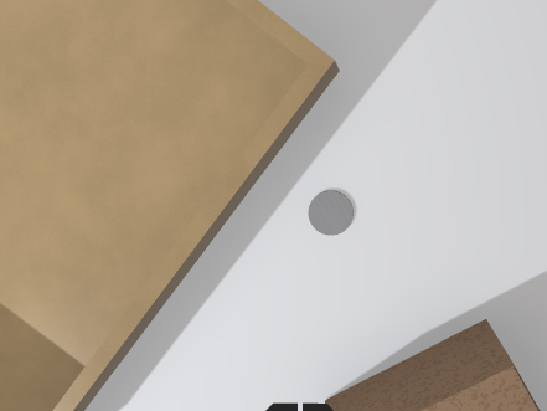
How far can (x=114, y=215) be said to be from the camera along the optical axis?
0.35 m

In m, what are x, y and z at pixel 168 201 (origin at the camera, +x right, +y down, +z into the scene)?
(-0.058, -0.002, 0.343)

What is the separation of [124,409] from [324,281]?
0.14 metres

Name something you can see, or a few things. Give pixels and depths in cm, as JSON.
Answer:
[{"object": "coin", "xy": [330, 212], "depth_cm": 33.3}]

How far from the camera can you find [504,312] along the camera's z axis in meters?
0.33

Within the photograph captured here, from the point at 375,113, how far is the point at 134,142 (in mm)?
131

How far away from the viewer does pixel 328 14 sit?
31.8cm

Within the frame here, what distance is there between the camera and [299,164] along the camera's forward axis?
13.10 inches

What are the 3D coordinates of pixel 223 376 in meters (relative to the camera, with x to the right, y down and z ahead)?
(-0.029, 0.100, 0.359)

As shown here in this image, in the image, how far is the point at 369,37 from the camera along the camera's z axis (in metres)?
0.32

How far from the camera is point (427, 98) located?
31.8 centimetres

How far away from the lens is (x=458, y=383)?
0.941 feet

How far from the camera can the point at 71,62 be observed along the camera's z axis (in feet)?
1.10
